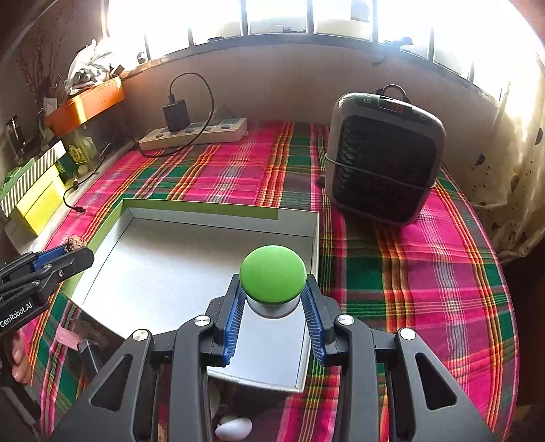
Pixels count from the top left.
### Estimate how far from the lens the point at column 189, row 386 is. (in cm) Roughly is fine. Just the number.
4

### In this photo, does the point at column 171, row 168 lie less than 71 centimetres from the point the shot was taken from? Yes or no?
yes

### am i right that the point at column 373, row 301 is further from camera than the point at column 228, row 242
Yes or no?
no

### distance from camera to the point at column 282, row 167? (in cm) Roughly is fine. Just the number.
30

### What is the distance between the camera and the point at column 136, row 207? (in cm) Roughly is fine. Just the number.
23

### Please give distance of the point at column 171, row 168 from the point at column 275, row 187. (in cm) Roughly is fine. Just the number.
20

